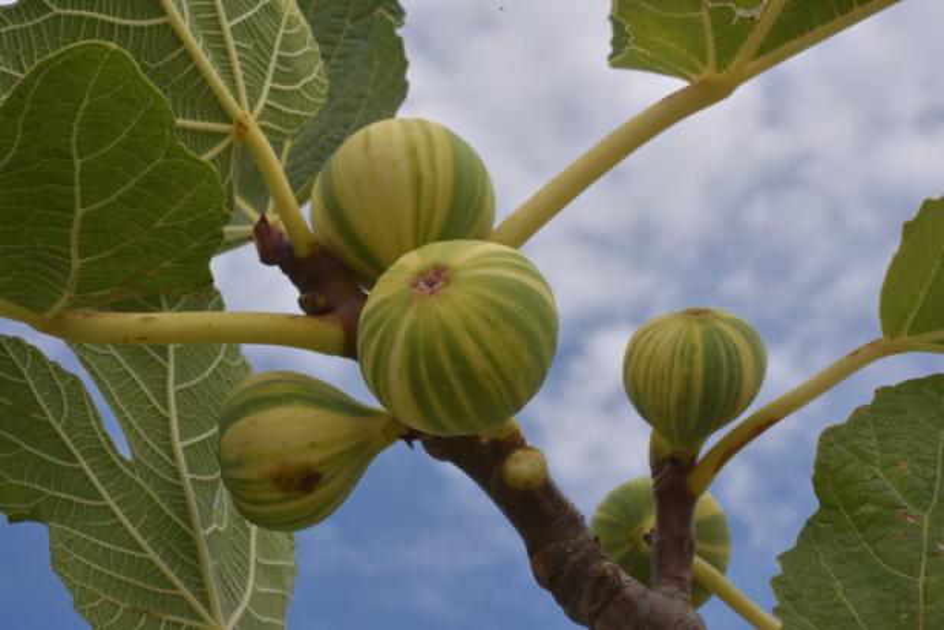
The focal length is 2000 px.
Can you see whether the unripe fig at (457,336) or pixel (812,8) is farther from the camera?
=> My answer is pixel (812,8).
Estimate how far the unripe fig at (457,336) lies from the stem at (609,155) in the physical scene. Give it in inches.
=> Close to 3.1in.
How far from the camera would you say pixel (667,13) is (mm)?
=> Roughly 458mm from the viewpoint.
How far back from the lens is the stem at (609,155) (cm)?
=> The depth is 43.6cm.
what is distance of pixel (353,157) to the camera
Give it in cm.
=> 41.9cm.
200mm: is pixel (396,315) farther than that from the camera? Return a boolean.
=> True
